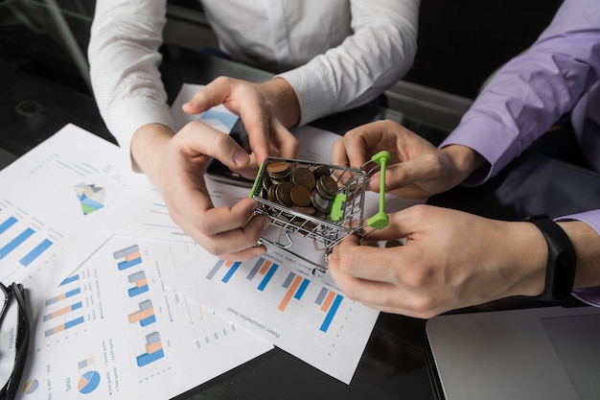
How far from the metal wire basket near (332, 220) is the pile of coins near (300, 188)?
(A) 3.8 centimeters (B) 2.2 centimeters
(A) 3.8 centimeters
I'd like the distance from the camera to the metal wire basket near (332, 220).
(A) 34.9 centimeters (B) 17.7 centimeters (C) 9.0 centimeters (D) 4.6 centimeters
(A) 34.9 centimeters
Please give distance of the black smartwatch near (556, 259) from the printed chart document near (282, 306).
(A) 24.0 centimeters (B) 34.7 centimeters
(A) 24.0 centimeters
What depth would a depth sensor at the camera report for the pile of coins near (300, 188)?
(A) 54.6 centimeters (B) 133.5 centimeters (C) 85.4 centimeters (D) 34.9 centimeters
(D) 34.9 centimeters
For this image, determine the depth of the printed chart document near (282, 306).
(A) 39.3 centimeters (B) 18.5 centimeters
(A) 39.3 centimeters
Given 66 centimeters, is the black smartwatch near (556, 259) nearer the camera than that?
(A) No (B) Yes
(B) Yes
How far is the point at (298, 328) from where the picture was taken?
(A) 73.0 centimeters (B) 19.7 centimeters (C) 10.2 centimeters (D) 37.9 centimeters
(D) 37.9 centimeters
